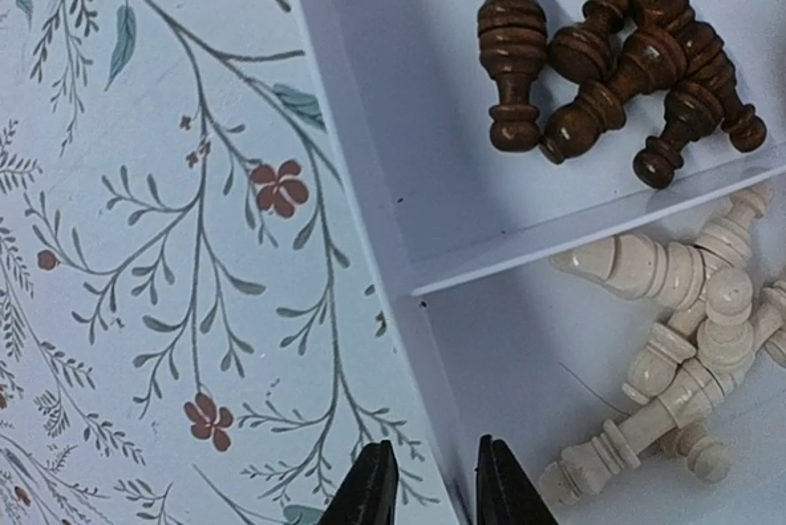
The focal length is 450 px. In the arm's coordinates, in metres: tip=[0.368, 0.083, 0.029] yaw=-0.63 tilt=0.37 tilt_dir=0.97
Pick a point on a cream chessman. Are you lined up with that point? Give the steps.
Cream chessman: at (697, 356)
Going straight down, the gripper lands at: (433, 414)
Error right in the image ≈ 0.073 m
Error up in the image ≈ 0.014 m
Image right, in the arm's axes = (cos(yaw), sin(yaw)) = (cos(-0.63), sin(-0.63)) = (0.808, -0.589)
Image up, in the arm's axes = (-sin(yaw), cos(yaw)) = (0.589, 0.808)
Move = error right * image right + error up * image up = 0.073 * (0.808, -0.589) + 0.014 * (0.589, 0.808) = (0.067, -0.032) m
New position = tip + move = (0.368, 0.083) + (0.067, -0.032) = (0.435, 0.051) m
Distance to move = sqrt(0.067^2 + (-0.032)^2) = 0.074 m
Lined up (within 0.02 m)? 0.074 >= 0.02, so no
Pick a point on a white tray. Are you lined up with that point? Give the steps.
White tray: at (465, 217)
Going straight down, the gripper lands at: (433, 414)
Error right in the image ≈ 0.009 m
Error up in the image ≈ 0.054 m
Image right, in the arm's axes = (cos(yaw), sin(yaw)) = (cos(-0.63), sin(-0.63)) = (0.808, -0.589)
Image up, in the arm's axes = (-sin(yaw), cos(yaw)) = (0.589, 0.808)
Move = error right * image right + error up * image up = 0.009 * (0.808, -0.589) + 0.054 * (0.589, 0.808) = (0.039, 0.038) m
New position = tip + move = (0.368, 0.083) + (0.039, 0.038) = (0.407, 0.121) m
Distance to move = sqrt(0.039^2 + 0.038^2) = 0.054 m
Lined up (within 0.02 m)? 0.054 >= 0.02, so no
